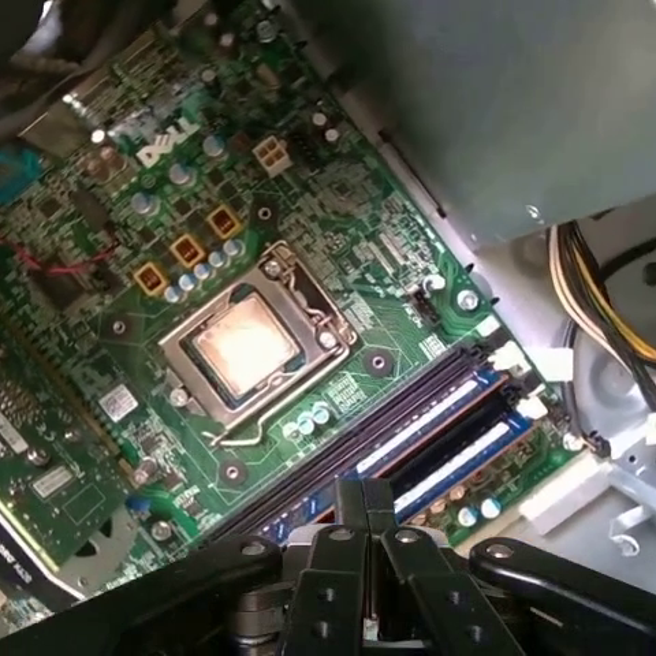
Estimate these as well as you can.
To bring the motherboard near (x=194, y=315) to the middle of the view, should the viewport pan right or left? left
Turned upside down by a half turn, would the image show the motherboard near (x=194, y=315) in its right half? yes
